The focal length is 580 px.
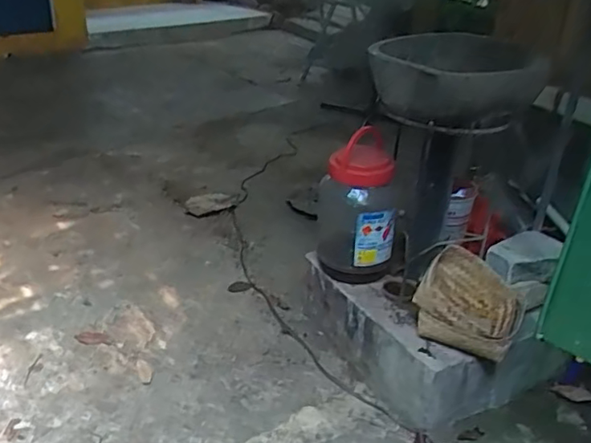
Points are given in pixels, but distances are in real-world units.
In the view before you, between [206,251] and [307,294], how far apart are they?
0.559 m

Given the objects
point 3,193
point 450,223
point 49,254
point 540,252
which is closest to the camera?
point 540,252

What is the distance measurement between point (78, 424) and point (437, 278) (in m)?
0.998

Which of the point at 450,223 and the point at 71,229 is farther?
the point at 71,229

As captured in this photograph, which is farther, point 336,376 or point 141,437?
point 336,376

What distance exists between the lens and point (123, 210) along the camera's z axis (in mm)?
2435

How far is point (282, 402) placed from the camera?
154.0 cm

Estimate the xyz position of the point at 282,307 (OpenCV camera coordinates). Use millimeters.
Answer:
(-44, 285, 1922)

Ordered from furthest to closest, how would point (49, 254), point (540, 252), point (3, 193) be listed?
point (3, 193) → point (49, 254) → point (540, 252)

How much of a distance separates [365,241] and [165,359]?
2.168ft

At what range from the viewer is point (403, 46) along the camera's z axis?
1577 millimetres

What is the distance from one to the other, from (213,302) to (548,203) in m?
1.131

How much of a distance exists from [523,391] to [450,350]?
0.379 meters

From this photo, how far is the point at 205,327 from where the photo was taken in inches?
71.55

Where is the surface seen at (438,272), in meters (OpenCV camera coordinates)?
(0.387, 0.138, 1.578)

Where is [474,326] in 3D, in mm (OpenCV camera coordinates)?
(415, 243, 1345)

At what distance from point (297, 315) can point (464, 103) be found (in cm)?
88.6

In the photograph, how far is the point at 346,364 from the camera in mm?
1705

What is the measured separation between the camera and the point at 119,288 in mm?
1951

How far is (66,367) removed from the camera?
64.00 inches

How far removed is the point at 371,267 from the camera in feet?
5.314

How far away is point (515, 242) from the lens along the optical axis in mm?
1632

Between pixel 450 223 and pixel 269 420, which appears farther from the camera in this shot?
pixel 450 223
